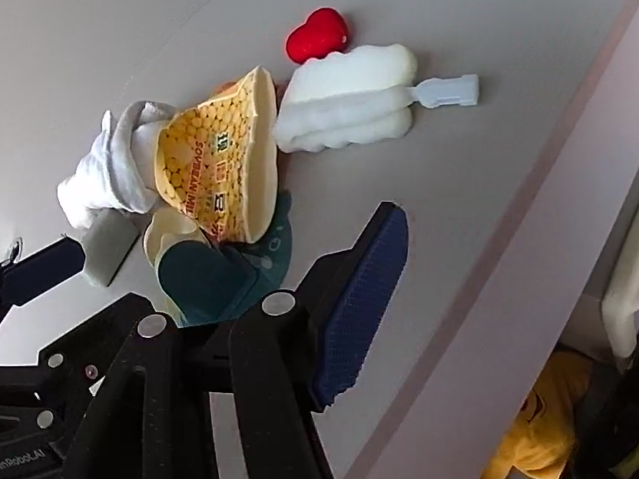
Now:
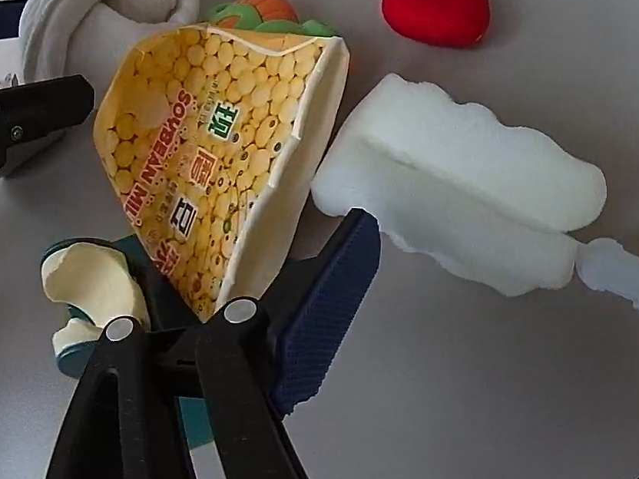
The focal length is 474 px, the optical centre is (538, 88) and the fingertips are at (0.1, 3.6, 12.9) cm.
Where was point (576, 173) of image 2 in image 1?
[386, 53]
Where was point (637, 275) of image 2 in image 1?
[455, 87]
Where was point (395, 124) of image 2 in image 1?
[301, 89]
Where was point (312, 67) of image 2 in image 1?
[251, 82]
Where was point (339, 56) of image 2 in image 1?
[264, 74]
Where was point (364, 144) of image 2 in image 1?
[291, 106]
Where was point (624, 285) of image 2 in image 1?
[448, 95]
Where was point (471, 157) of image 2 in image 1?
[338, 79]
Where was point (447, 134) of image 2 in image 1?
[324, 77]
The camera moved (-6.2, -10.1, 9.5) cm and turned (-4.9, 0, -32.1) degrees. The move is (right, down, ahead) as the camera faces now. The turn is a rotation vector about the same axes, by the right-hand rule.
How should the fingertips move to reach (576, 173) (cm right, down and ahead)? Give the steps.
Same point in image 1: (386, 53)
Lens distortion: small
With the camera's turn undone = (386, 53) rotated by (4.9, 0, 32.1) degrees = (437, -63)
Shift in y = -63 - 173 = -236 px
Pixels from centre = -63 - 88 = -151 px
Depth = (focal length * move down - pixels from centre * move ahead) / shift = (474 * (-10.1) - (-151) * 9.5) / (-236) = (-4787.4 - (-1434.5)) / (-236) = -3352.9 / (-236) = 14.2 cm
Right of the camera = (x - centre x) * depth / focal length = (576 - 538) * 14.2 / 474 = 1.1 cm
Down from the camera = (y - centre y) * depth / focal length = (173 - 88) * 14.2 / 474 = 2.5 cm
From the fingertips = (right, down, depth) - fingertips = (1.1, 2.5, 14.2) - (0.1, 3.6, 12.9) = (1.0, -1.1, 1.3) cm
Would closing now pinch that exact spot? no
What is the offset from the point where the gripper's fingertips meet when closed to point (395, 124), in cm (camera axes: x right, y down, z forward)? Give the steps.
Same point in image 1: (301, 89)
Lens distortion: too large to triangulate
Estimated depth ~ 14.0 cm
Right of the camera ~ -4.4 cm
Down from the camera ~ 1.1 cm
From the fingertips = (right, down, depth) - fingertips = (-4.4, 1.1, 14.0) - (0.1, 3.6, 12.9) = (-4.5, -2.5, 1.1) cm
Would closing now pinch that exact spot? no
